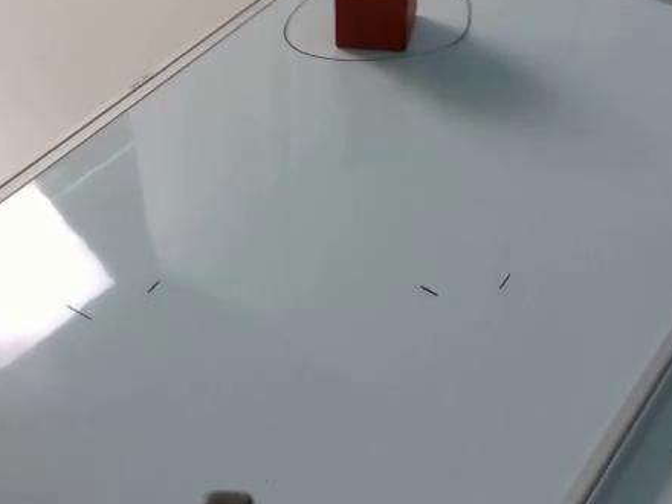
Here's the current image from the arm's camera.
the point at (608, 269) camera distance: 51 cm
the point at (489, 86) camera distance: 63 cm
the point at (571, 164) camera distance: 58 cm
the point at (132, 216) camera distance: 55 cm
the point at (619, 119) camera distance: 60 cm
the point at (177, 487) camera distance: 42 cm
